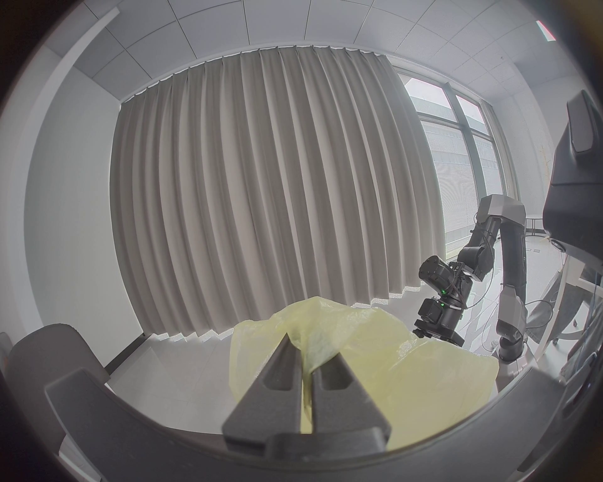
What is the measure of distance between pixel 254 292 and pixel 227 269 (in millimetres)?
292

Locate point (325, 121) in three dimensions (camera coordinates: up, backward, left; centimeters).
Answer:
(103.4, -118.5, -19.9)

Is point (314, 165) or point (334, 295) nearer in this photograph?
point (314, 165)

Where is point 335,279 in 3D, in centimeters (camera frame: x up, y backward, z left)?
(-32.7, -140.3, -28.9)

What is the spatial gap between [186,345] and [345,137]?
235.3cm

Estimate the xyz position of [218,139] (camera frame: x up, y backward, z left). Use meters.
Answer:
(0.847, -1.109, 0.692)

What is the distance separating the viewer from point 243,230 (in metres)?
1.249

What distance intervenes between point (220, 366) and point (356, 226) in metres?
1.526

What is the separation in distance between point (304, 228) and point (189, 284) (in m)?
1.152

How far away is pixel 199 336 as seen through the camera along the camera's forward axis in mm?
1275

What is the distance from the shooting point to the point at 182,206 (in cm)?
113.9

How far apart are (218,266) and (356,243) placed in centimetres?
116.8

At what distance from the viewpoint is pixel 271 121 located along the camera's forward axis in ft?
3.613

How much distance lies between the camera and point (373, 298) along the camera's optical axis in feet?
4.790

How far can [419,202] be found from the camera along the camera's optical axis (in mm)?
1301

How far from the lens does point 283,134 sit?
117.2cm

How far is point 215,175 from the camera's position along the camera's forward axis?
1.182m

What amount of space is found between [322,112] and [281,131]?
40.7 cm

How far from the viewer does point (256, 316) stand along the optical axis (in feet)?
4.357

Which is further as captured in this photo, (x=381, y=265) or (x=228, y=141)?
(x=381, y=265)
